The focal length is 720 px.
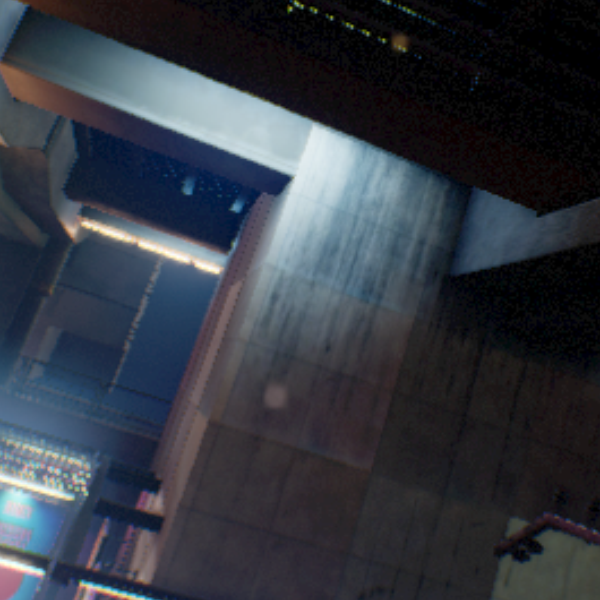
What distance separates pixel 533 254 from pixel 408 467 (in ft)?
16.9

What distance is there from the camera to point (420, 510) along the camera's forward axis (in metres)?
14.4

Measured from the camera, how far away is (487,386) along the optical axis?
584 inches

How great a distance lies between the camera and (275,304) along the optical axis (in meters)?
14.1

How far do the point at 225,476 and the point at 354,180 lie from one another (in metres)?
6.10

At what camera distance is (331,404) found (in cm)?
1418

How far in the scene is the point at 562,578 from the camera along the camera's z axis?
1491cm

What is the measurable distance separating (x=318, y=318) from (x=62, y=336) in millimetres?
41154

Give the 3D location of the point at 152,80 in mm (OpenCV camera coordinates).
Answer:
(-2841, -4358, 13844)

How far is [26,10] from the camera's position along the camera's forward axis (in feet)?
44.0

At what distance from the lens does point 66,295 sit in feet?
147

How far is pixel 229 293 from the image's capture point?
19412mm

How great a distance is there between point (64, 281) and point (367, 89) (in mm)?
38543

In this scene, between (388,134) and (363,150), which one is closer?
(388,134)

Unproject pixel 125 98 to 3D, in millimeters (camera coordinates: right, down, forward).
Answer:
(-3318, -3952, 13725)

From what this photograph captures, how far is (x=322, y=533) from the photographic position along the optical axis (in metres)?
14.0

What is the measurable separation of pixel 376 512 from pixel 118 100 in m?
9.20

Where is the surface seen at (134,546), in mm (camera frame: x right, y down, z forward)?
(-4019, 5908, 19458)

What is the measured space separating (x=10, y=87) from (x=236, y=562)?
10.2m
